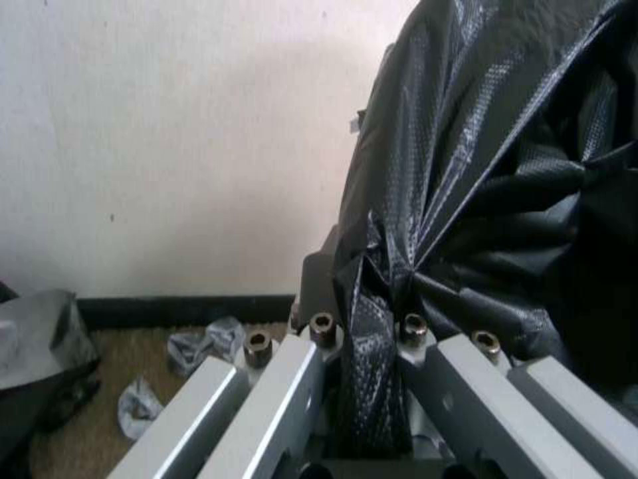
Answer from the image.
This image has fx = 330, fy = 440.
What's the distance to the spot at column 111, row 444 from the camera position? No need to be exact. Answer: It's about 15 inches away.
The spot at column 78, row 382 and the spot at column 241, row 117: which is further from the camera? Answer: The spot at column 78, row 382 is further.
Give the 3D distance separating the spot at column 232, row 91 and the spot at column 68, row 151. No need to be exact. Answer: My estimate is 6 inches.
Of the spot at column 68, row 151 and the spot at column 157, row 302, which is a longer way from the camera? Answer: The spot at column 157, row 302, I'd say.
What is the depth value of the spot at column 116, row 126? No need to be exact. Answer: I'd estimate 11 inches.
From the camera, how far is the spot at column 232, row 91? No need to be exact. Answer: That's 11 inches.
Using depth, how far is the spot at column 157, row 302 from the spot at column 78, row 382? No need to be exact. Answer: I get 4 inches.
